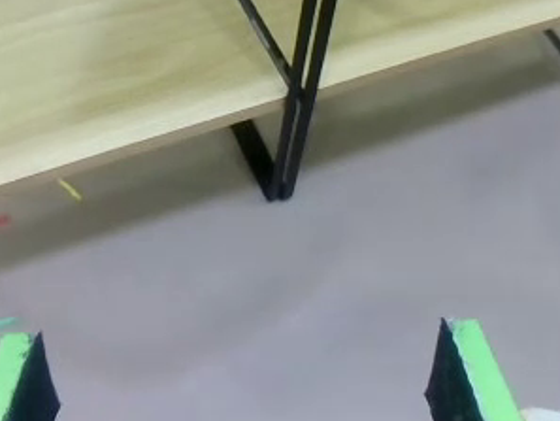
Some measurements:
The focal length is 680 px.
Input: camera to pixel column 115, row 155 distance pls
Answer in millimeters.
Output: Roughly 458 mm
Input: Tell me the distance from the viewpoint to pixel column 44, row 110. Answer in millimeters.
Output: Roughly 460 mm
Input: Looking at this photo, what's the depth of pixel column 472, row 221? Answer in millimeters.
Output: Roughly 641 mm
